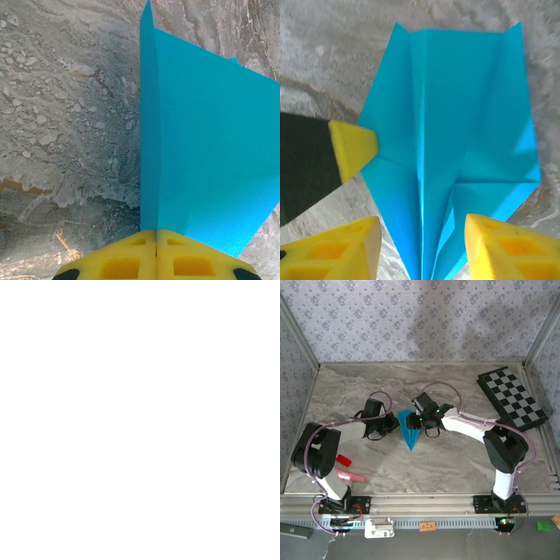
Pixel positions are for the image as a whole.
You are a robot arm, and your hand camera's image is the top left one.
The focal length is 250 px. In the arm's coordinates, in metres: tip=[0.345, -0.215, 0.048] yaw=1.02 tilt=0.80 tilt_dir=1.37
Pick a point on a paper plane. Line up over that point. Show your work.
Paper plane: pixel (217, 144)
Where the gripper would land: (107, 215)
Offset right in the image ≈ 0.042 m
Offset up in the image ≈ 0.033 m
Image right, in the arm's axes = (cos(yaw), sin(yaw)) = (cos(1.02), sin(1.02)) = (0.523, 0.852)
Image up, in the arm's axes = (-sin(yaw), cos(yaw)) = (-0.852, 0.523)
Move = offset right × image right + offset up × image up = 0.042 × (0.523, 0.852) + 0.033 × (-0.852, 0.523) = (-0.006, 0.053) m
Target = tip + move = (0.345, -0.215) + (-0.006, 0.053) = (0.339, -0.162) m
Length of the move = √((-0.006)² + 0.053²) = 0.053 m
Lined up already (within 0.02 m)? 0.053 ≥ 0.02, so no
